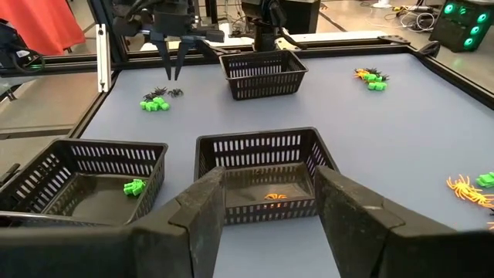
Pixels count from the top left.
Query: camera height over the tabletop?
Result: About 10.1 inches
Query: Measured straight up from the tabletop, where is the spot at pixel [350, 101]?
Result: About 0.0 inches
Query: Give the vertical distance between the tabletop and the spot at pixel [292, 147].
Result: About 1.2 inches
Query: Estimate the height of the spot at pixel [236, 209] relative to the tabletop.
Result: About 1.4 inches
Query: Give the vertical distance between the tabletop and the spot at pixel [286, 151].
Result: About 1.0 inches
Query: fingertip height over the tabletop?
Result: About 6.7 inches
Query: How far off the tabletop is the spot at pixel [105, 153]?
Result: About 1.6 inches
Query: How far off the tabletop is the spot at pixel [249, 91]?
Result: About 0.8 inches
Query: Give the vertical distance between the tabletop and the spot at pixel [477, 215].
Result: About 0.0 inches
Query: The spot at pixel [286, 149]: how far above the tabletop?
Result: About 1.1 inches
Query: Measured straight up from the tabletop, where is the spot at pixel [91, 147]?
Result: About 1.9 inches
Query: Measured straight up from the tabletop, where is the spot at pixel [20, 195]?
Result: About 1.4 inches
